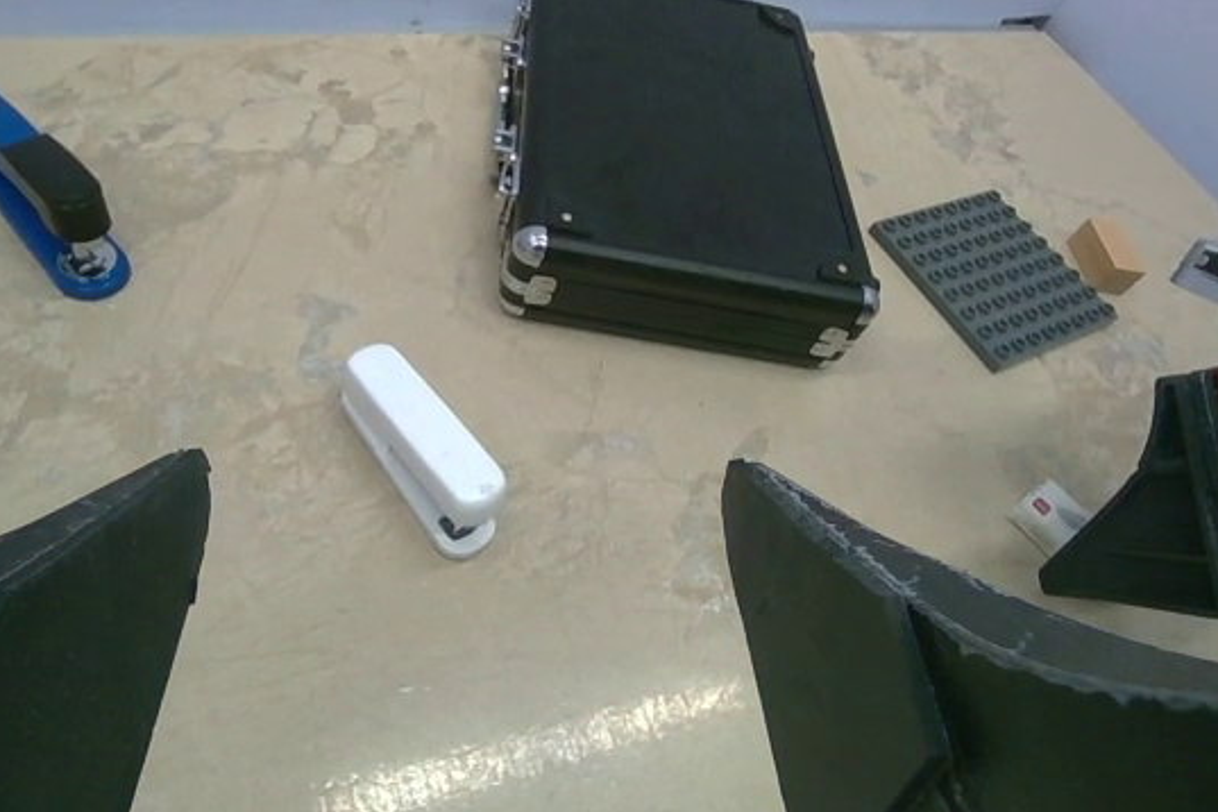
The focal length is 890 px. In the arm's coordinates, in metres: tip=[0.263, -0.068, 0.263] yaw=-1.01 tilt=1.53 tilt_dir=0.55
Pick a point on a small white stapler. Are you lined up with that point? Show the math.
Small white stapler: pixel (450, 481)
Spot straight below the gripper: (369, 800)
Offset right in the picture ~ 0.020 m
Offset up in the picture ~ 0.113 m
Picture right, in the arm's axes = (cos(yaw), sin(yaw)) = (cos(-1.01), sin(-1.01)) = (0.532, -0.847)
Picture up, in the arm's axes = (-sin(yaw), cos(yaw)) = (0.847, 0.532)
Move = offset right * picture right + offset up * picture up = 0.020 * (0.532, -0.847) + 0.113 * (0.847, 0.532) = (0.106, 0.043) m
Target = tip + move = (0.263, -0.068) + (0.106, 0.043) = (0.369, -0.025) m
Distance to move = sqrt(0.106**2 + 0.043**2) = 0.114 m
Lined up (within 0.02 m)? 0.114 >= 0.02, so no
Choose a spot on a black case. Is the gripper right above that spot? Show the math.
Black case: pixel (677, 200)
Spot straight below the gripper: (369, 800)
Offset right in the picture ~ 0.140 m
Offset up in the picture ~ 0.297 m
Picture right, in the arm's axes = (cos(yaw), sin(yaw)) = (cos(-1.01), sin(-1.01)) = (0.532, -0.847)
Picture up, in the arm's axes = (-sin(yaw), cos(yaw)) = (0.847, 0.532)
Move = offset right * picture right + offset up * picture up = 0.140 * (0.532, -0.847) + 0.297 * (0.847, 0.532) = (0.326, 0.039) m
Target = tip + move = (0.263, -0.068) + (0.326, 0.039) = (0.589, -0.029) m
Distance to move = sqrt(0.326**2 + 0.039**2) = 0.328 m
Lined up (within 0.02 m)? 0.328 >= 0.02, so no
